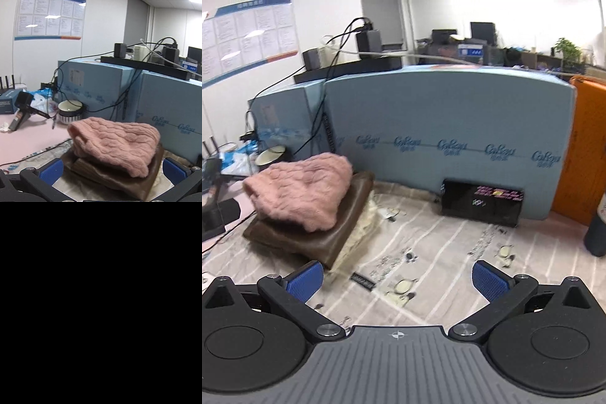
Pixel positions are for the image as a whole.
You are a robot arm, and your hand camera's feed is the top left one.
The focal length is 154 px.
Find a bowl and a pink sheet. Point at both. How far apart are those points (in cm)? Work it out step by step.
Bowl: at (69, 111), depth ≈ 65.0 cm
Pink sheet: at (31, 136), depth ≈ 56.2 cm
Gap in the image plane ≈ 18.0 cm
Depth gap = 65.0 - 56.2 = 8.8 cm
Total distance = √(gap in the image plane² + depth gap²) = √(18.0² + 8.8²) = 20.0 cm
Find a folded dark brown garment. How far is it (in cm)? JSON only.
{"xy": [117, 177], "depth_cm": 32.3}
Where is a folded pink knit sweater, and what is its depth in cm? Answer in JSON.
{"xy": [115, 142], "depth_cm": 36.2}
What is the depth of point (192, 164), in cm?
46.9
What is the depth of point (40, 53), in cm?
183.2
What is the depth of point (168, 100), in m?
0.449
